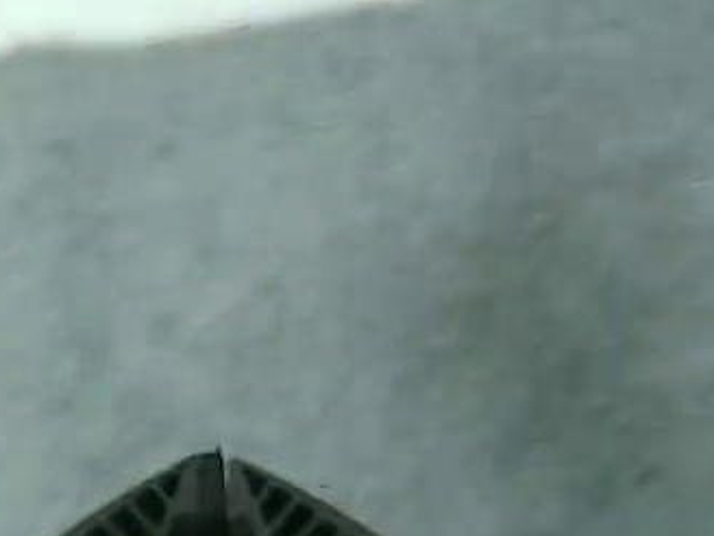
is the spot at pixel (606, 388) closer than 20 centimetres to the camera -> no
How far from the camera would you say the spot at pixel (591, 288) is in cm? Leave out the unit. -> 33.6
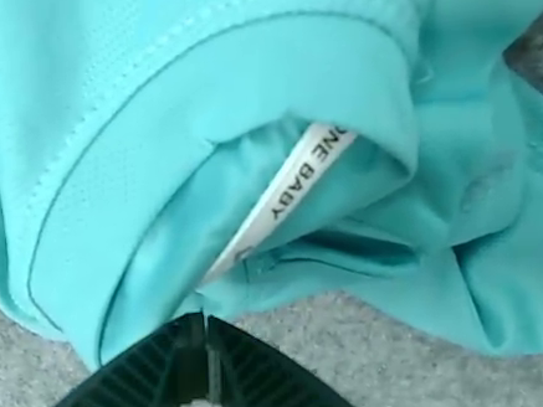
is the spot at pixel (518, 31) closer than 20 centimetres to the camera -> yes
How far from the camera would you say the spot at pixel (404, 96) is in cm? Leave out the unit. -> 10.5
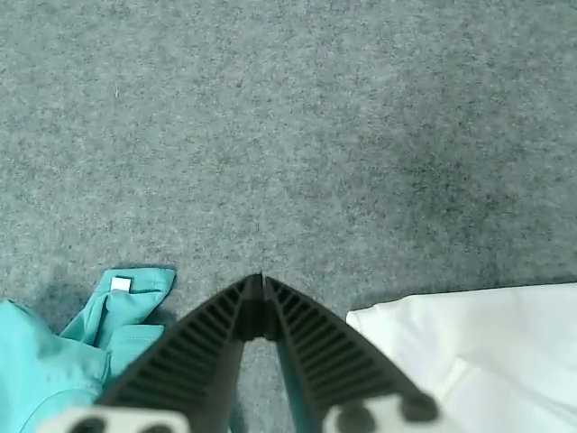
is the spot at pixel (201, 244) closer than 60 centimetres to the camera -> yes
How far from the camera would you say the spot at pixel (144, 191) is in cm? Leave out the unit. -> 33.1
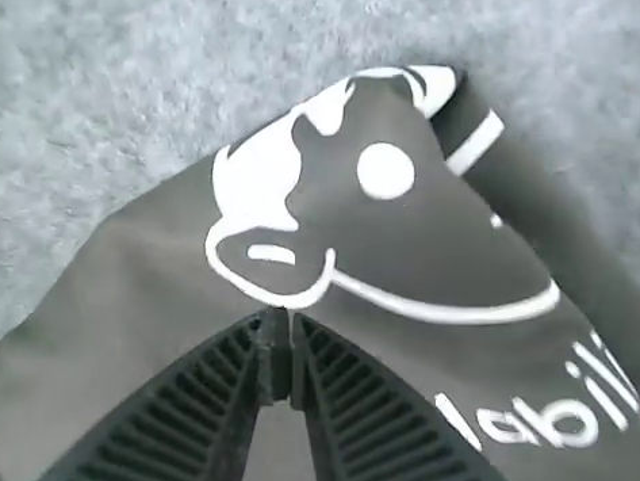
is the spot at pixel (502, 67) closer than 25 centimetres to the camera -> yes
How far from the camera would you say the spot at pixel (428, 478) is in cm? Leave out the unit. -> 8.6
